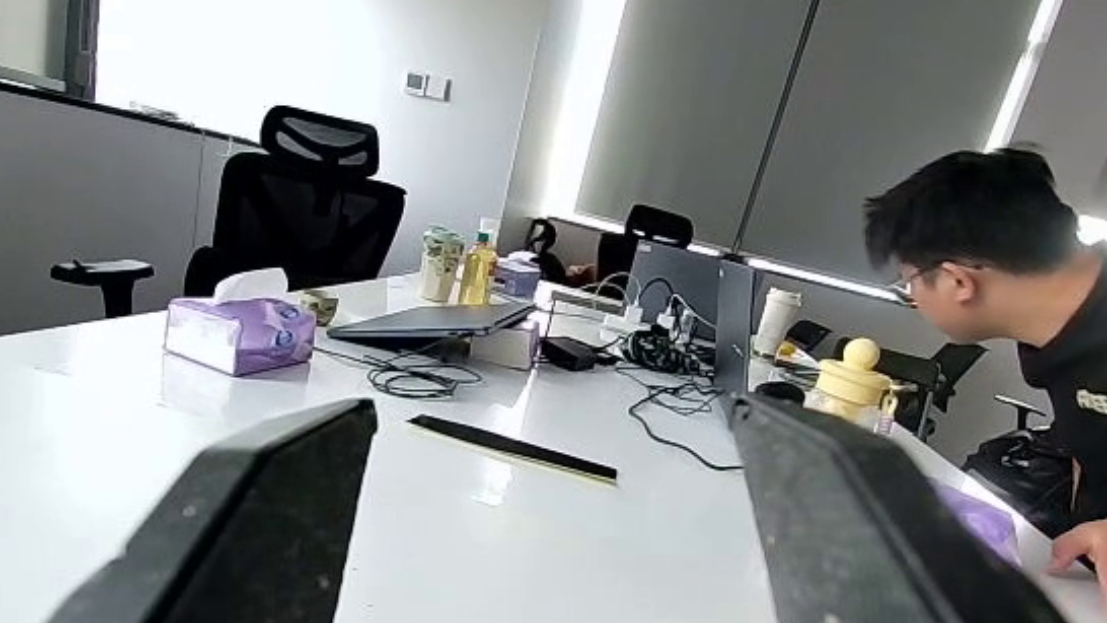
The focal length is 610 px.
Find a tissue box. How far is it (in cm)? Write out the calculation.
Pixel: (240, 339)
Endpoints: (240, 299), (240, 376)
Span in the image = 376 − 299 = 77 px
True span ≈ 8.4 cm
Distance from the camera = focal length × true span / span in the image = 610 × 8.4 / 77 = 66.5 cm
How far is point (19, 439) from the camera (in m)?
0.426
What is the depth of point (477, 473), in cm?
54.7
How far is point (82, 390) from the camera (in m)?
0.522
